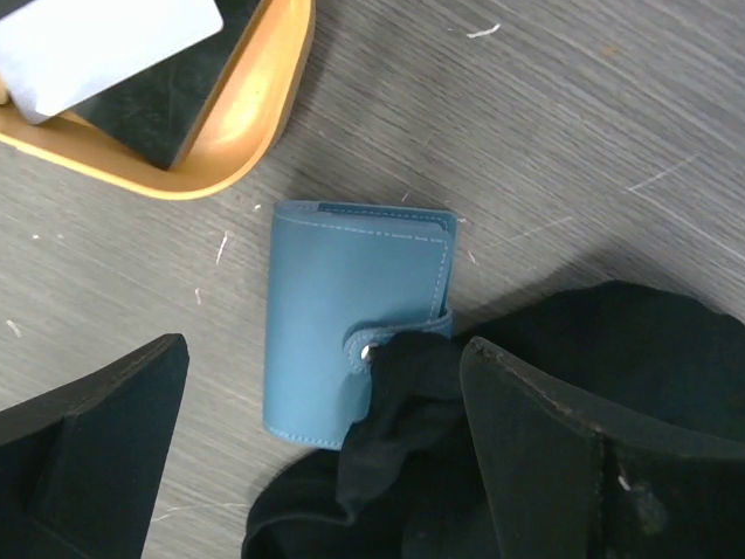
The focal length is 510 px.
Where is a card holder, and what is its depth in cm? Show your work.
Position in the image: (361, 255)
Opposite edges: (267, 322), (450, 331)
Span in pixels = √((450 - 267)² + (331 - 322)²) = 183 px
Actual span ≈ 7.6 cm
Depth = focal length · actual span / span in pixels = 510 · 7.6 / 183 = 21.2 cm
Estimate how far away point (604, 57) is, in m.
0.19
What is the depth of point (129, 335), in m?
0.24
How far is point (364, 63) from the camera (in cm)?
19.3
